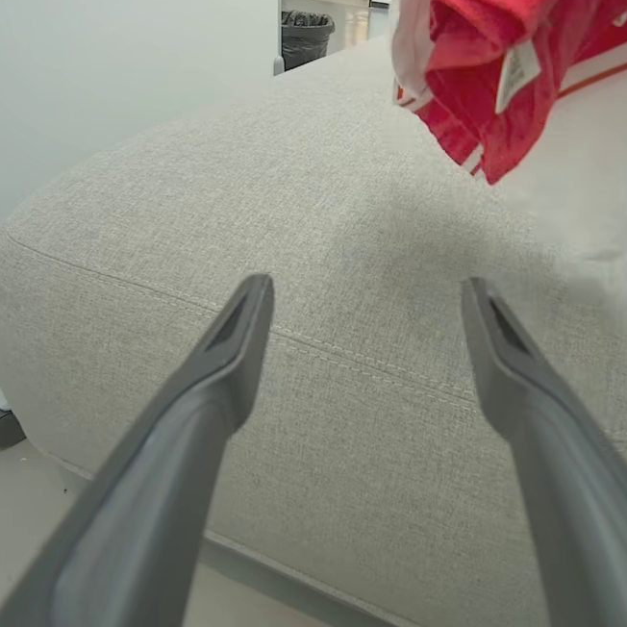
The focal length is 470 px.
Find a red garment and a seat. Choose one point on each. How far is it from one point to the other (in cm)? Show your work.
Red garment: at (525, 30), depth ≈ 14.8 cm
Seat: at (314, 223), depth ≈ 32.9 cm
Gap across the image ≈ 9.2 cm
Depth gap = 32.9 - 14.8 = 18.1 cm
Total distance = √(gap across the image² + depth gap²) = √(9.2² + 18.1²) = 20.3 cm
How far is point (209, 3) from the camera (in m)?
0.94
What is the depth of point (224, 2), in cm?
98.5
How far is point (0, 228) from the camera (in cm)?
35.9
